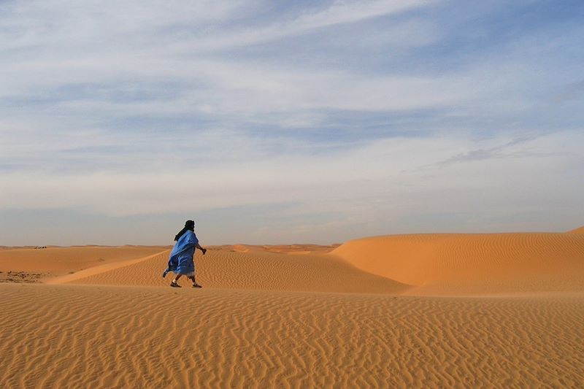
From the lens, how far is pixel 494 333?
30.4ft

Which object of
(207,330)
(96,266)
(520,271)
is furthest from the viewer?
(96,266)

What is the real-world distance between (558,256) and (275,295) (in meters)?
23.2

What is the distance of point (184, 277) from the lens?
2419 cm

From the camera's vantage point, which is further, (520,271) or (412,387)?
(520,271)

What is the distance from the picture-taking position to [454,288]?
23.9 m

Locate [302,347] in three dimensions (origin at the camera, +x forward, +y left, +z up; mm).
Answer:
(8148, -175, -2526)

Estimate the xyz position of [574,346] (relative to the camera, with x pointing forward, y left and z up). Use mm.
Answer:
(8836, -5078, -2726)

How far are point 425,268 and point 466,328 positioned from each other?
2298 centimetres

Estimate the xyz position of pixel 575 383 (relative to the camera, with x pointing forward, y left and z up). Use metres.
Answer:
(7.35, -4.24, -2.82)

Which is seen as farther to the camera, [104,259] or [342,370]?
[104,259]

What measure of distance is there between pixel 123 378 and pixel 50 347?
1.58m

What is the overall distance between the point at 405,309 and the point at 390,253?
2833 cm

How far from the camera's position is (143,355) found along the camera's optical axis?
295 inches

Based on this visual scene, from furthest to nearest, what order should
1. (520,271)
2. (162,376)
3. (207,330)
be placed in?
1. (520,271)
2. (207,330)
3. (162,376)

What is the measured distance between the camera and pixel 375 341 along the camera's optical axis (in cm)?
855

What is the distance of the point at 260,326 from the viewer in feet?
29.3

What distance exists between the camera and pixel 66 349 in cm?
749

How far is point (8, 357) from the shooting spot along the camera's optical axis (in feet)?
23.4

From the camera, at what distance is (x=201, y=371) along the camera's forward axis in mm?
7133

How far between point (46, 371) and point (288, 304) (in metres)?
5.17

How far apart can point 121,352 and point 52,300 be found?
129 inches

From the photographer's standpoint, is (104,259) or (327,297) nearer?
(327,297)
